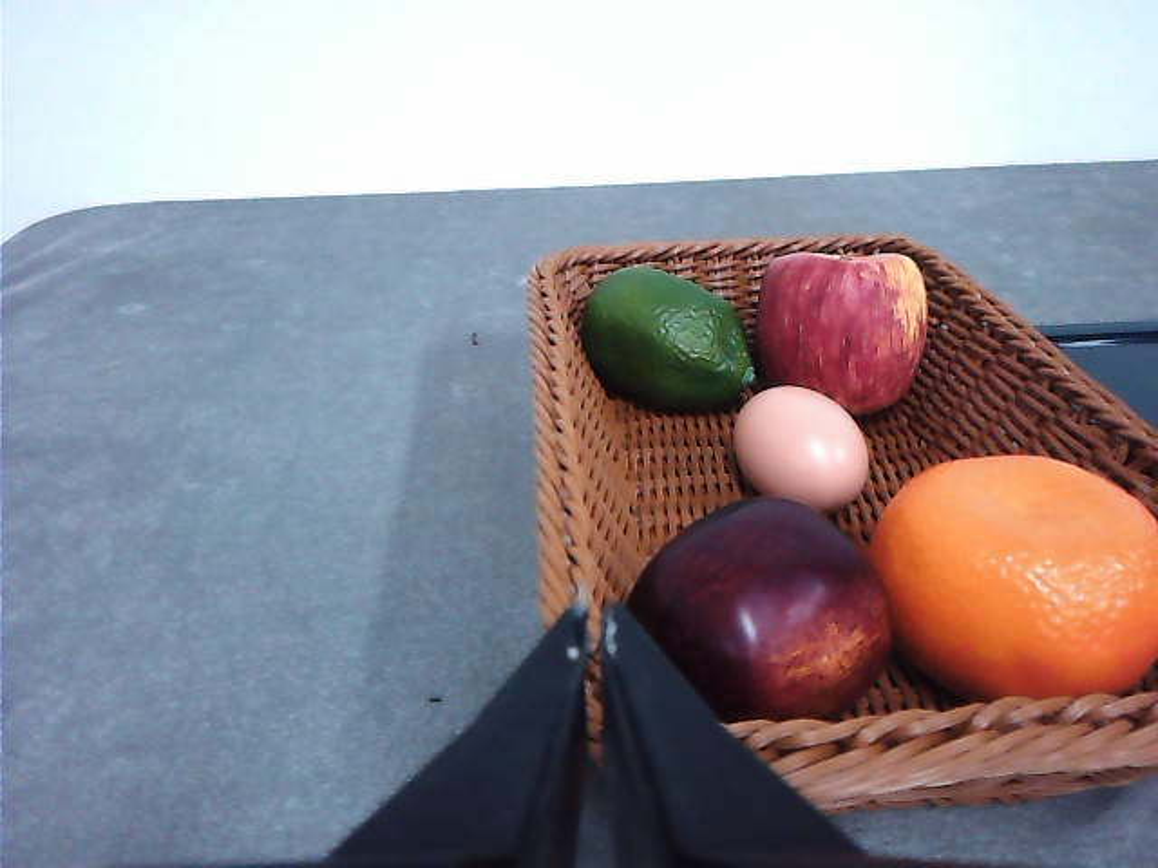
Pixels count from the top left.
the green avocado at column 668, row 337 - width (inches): 2
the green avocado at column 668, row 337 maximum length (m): 0.08
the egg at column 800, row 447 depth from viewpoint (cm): 29
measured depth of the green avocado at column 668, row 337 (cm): 35
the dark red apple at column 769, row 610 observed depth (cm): 20
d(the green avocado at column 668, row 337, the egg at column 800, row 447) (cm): 8
